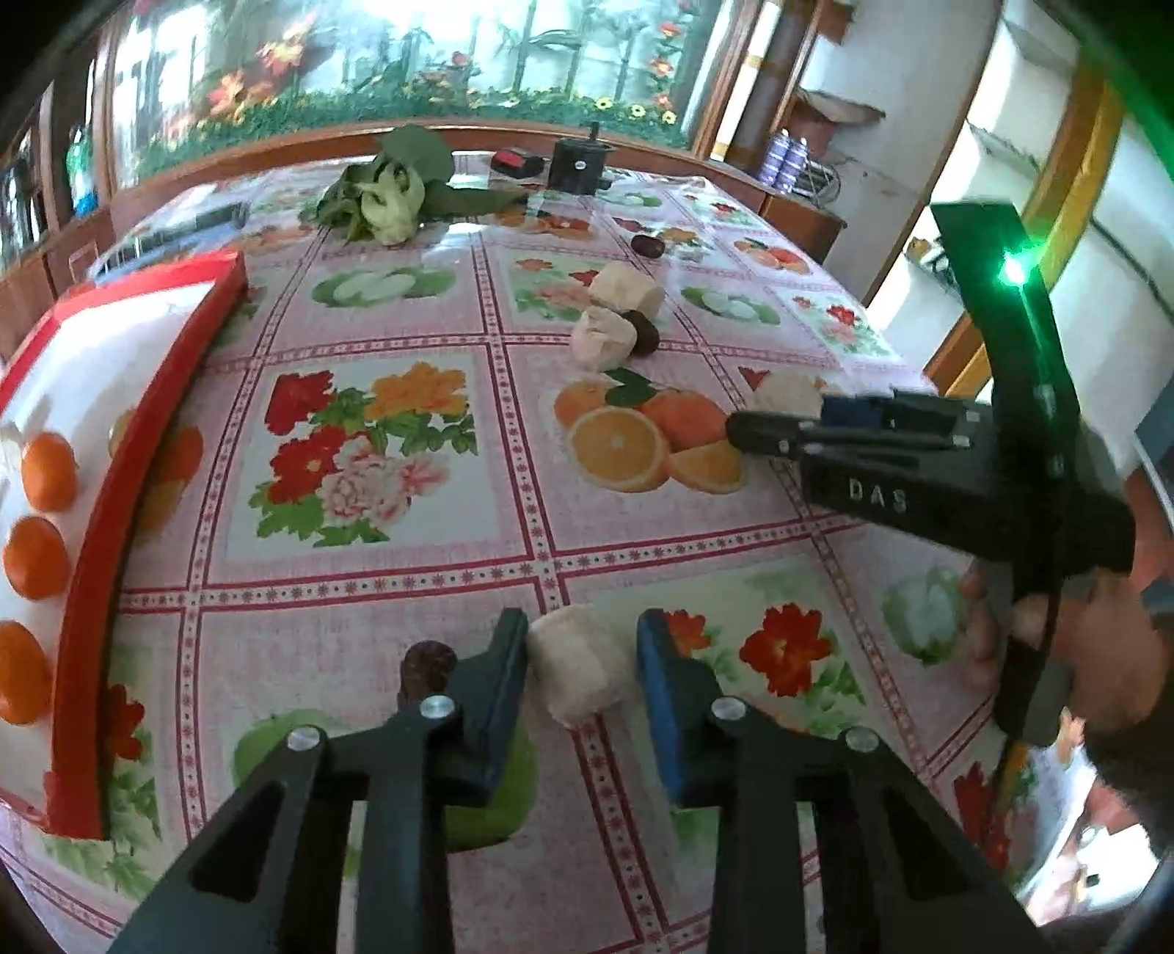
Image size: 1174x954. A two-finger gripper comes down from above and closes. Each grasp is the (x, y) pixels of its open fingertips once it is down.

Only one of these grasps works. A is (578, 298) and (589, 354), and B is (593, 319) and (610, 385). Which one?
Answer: B

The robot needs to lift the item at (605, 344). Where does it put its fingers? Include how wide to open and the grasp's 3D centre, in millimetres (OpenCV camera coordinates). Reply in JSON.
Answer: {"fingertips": [[568, 310], [648, 399]], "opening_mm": 75, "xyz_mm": [11, -76, 210]}

